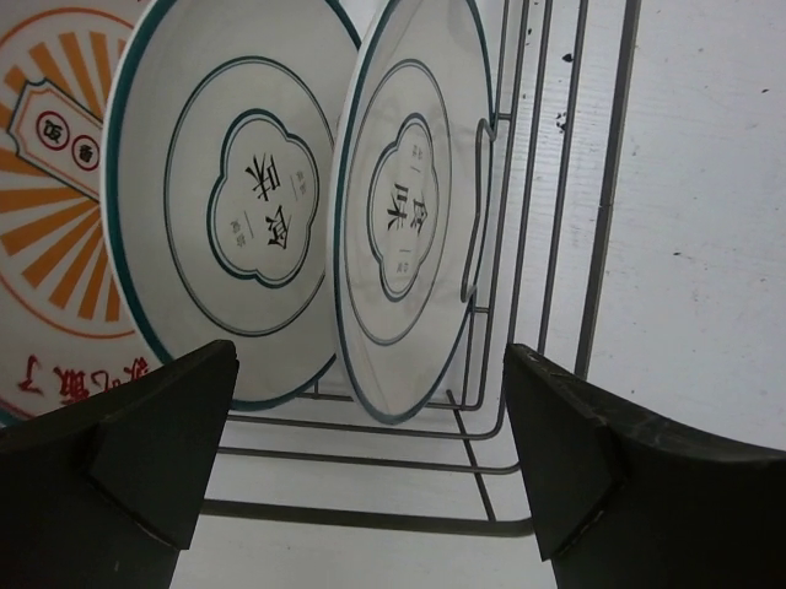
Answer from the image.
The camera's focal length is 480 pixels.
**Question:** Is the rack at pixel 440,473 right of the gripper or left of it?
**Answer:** right

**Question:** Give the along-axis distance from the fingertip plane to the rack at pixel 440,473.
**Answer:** roughly 3.4cm

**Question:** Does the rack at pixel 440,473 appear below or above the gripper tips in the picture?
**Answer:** below

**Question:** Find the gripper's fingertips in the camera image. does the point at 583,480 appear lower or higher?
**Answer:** lower

